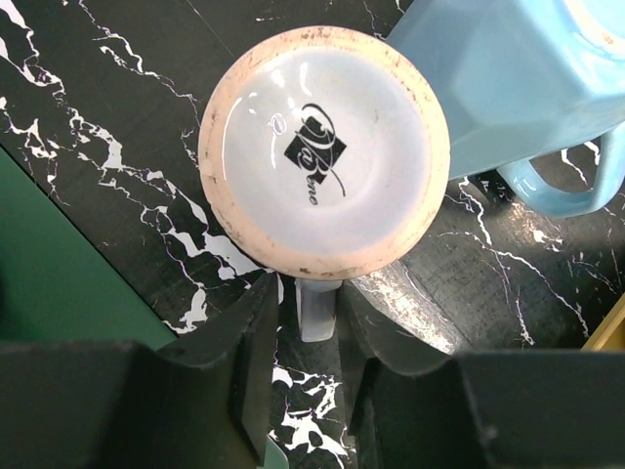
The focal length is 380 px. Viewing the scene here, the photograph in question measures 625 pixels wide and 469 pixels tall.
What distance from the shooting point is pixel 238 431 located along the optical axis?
0.06 meters

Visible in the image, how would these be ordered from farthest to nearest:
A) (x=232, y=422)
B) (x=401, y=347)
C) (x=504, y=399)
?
(x=401, y=347) → (x=232, y=422) → (x=504, y=399)

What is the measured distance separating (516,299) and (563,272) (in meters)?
0.03

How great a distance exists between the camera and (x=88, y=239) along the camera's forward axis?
183mm

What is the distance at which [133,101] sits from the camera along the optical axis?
182 mm

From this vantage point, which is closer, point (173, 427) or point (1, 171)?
point (173, 427)

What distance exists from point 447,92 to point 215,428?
0.11 m

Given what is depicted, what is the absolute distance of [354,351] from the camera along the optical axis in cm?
8.9

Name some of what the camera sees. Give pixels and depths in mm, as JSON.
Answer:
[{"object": "light blue mug", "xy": [508, 78], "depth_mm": 101}]

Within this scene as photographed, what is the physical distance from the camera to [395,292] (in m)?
0.20

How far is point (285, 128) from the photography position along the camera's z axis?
105 millimetres

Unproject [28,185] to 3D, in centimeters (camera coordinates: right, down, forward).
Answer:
(-13.4, -2.5, 17.8)

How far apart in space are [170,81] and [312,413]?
18.2 centimetres

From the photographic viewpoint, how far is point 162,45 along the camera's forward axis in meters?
0.18

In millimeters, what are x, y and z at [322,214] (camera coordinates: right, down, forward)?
(2, -7, 107)

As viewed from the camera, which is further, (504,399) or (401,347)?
(401,347)

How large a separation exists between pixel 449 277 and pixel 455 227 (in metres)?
0.03

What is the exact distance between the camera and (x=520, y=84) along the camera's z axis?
0.331 ft
